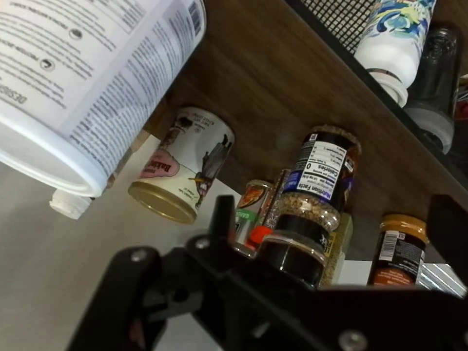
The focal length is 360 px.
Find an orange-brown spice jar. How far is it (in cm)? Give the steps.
Position in the image: (397, 251)
Edge pixels: (376, 247), (424, 258)
Span in pixels = √((424 - 376)² + (258 - 247)²) = 49 px
Real span ≈ 4.9 cm
Depth = focal length × real span / span in pixels = 360 × 4.9 / 49 = 36.0 cm
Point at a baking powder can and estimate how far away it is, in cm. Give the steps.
Position in the image: (186, 160)
Edge pixels: (158, 146), (212, 182)
Span in pixels = √((212 - 158)² + (182 - 146)²) = 65 px
Real span ≈ 6.2 cm
Depth = focal length × real span / span in pixels = 360 × 6.2 / 65 = 34.3 cm
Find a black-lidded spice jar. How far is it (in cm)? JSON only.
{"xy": [316, 167], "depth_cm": 28.5}
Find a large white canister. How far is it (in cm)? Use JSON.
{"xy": [74, 82], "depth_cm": 17.3}
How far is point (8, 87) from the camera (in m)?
0.158
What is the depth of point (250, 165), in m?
0.429
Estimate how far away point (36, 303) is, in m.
0.454
